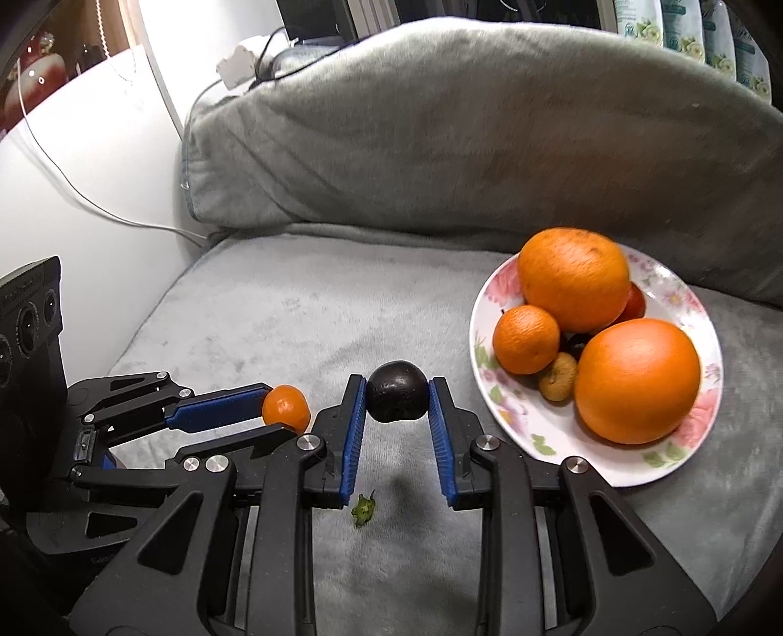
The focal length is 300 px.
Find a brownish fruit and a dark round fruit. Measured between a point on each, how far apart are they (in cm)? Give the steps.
Brownish fruit: at (558, 375), depth ≈ 14.3 cm
Dark round fruit: at (397, 392), depth ≈ 11.3 cm
Offset in the image plane ≈ 8.8 cm
Depth offset = 14.3 - 11.3 = 3.0 cm
Straight-line distance = sqrt(offset in the image plane^2 + depth offset^2) = sqrt(8.8^2 + 3.0^2) = 9.3 cm
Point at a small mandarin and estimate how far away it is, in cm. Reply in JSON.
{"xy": [526, 339], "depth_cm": 13.8}
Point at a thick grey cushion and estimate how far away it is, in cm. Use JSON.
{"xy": [490, 142], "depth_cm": 17.9}
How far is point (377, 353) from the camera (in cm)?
21.1
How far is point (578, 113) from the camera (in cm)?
13.7
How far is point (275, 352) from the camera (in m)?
0.23
